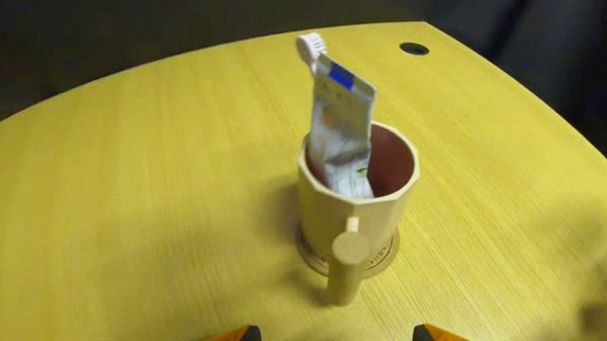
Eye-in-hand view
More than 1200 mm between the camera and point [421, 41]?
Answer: No
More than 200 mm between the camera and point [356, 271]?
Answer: No
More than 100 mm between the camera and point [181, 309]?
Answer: Yes
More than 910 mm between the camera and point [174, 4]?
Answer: No
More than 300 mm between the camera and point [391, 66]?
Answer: Yes
